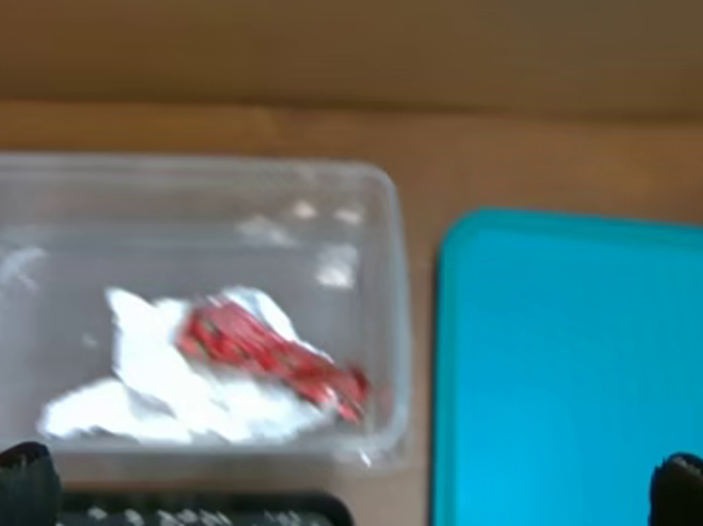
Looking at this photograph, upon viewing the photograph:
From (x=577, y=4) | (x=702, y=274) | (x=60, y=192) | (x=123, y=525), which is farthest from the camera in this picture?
(x=702, y=274)

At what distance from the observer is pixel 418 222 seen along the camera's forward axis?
0.523 m

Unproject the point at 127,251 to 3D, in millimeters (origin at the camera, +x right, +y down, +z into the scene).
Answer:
(-176, -9, 491)

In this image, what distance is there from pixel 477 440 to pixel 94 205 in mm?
328

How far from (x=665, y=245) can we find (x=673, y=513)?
0.486 m

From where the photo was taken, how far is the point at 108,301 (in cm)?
47.2

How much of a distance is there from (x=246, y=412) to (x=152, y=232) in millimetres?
179

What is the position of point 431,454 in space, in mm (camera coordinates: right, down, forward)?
(56, 134, 438)

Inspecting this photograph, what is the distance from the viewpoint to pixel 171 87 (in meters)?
0.554

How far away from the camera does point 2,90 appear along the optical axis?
558 mm

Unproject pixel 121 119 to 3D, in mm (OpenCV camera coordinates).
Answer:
(-205, -128, 556)

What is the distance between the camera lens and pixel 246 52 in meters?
0.518

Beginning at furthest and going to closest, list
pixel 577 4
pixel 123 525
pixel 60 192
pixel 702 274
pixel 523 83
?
pixel 523 83
pixel 702 274
pixel 577 4
pixel 60 192
pixel 123 525

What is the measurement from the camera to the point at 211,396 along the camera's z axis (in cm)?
38.4

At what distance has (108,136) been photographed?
54.6cm

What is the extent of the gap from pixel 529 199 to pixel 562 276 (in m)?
0.076

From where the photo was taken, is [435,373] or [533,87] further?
[533,87]

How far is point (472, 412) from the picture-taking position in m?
0.452

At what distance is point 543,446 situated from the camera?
1.454 feet

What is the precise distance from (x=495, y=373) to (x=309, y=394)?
0.470ft

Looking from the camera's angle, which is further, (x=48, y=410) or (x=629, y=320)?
(x=629, y=320)

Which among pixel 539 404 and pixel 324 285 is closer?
pixel 539 404

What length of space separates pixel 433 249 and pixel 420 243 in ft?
0.039
